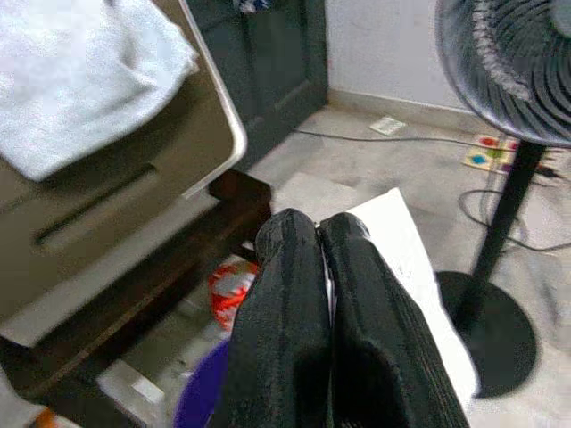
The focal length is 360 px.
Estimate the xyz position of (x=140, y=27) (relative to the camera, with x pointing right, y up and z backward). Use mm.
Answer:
(-126, 166, -319)

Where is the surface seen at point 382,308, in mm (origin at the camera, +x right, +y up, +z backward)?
(17, -17, -63)

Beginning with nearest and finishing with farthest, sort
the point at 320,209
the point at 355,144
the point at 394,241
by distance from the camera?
1. the point at 394,241
2. the point at 320,209
3. the point at 355,144

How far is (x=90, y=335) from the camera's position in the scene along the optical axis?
16.14 inches

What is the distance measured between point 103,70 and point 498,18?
37.8 centimetres

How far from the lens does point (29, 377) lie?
1.266ft

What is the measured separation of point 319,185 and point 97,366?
0.894 m

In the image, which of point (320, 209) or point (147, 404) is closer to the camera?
point (147, 404)

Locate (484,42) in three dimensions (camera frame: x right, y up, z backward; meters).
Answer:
(0.211, 0.179, -0.373)

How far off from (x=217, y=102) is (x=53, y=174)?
179 millimetres

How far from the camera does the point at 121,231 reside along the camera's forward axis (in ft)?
1.196

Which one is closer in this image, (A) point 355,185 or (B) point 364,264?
(B) point 364,264

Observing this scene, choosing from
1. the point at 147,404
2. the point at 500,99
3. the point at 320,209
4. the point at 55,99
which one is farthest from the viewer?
the point at 320,209

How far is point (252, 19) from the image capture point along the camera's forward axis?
1085 millimetres

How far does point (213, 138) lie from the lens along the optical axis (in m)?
0.414

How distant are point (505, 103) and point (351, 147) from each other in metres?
0.955

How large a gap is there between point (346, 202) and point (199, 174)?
77.0 centimetres

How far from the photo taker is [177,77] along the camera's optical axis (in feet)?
1.102

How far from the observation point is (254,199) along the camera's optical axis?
0.544m

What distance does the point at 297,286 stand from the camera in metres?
0.065

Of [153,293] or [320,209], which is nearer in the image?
[153,293]

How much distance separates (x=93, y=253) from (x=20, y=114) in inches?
5.37

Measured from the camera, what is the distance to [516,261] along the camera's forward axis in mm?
910
